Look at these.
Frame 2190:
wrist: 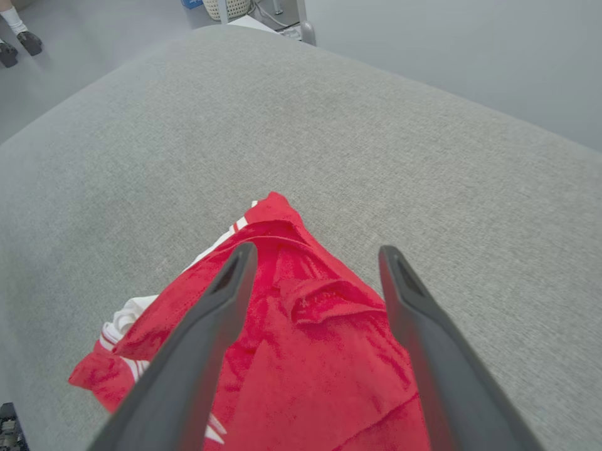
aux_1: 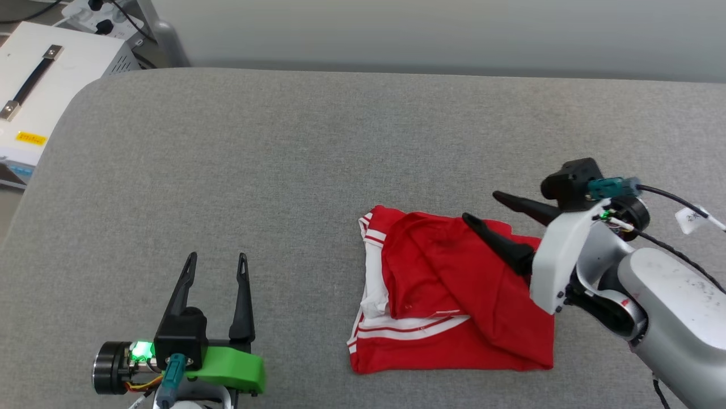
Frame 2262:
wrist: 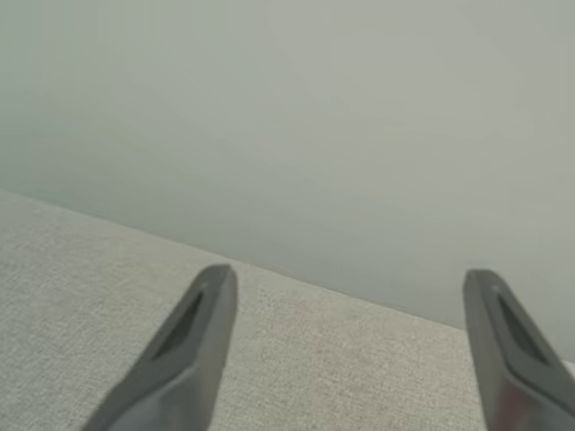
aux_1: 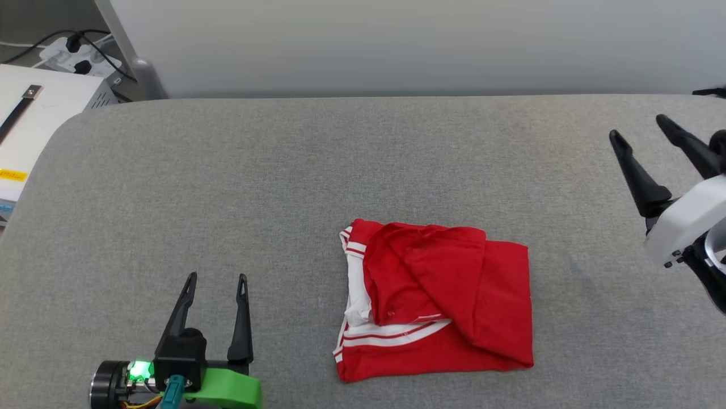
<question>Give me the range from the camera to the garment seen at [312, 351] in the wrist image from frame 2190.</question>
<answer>around 17.2 cm</answer>
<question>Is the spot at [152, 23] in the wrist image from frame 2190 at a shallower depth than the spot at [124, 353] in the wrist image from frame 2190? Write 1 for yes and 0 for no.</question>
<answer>0</answer>
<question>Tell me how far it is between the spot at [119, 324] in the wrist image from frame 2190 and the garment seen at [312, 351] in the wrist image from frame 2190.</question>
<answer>around 12.7 cm</answer>
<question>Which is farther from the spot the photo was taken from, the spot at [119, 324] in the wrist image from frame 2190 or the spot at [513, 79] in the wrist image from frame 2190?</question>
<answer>the spot at [513, 79] in the wrist image from frame 2190</answer>
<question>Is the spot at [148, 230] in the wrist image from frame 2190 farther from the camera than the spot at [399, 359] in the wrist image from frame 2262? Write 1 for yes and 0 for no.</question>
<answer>0</answer>
